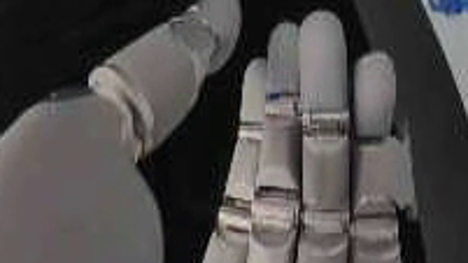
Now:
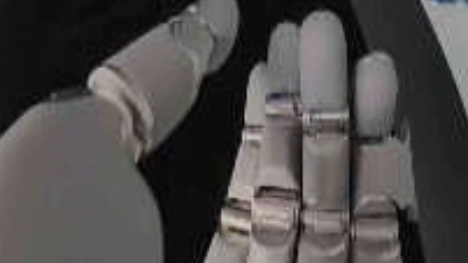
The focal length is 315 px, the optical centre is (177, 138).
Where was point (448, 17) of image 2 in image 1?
[452, 27]
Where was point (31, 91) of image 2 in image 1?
[32, 91]
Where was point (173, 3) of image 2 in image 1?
[175, 3]
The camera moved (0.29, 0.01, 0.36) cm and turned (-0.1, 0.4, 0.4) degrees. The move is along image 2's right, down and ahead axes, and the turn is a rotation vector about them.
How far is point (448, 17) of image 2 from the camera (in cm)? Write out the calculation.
Match in image 1: (452, 27)
Lens distortion: too large to triangulate
Depth ~ 15.8 cm
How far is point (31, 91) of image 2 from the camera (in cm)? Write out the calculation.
Match in image 1: (32, 91)
Lens distortion: too large to triangulate
Depth ~ 88.3 cm
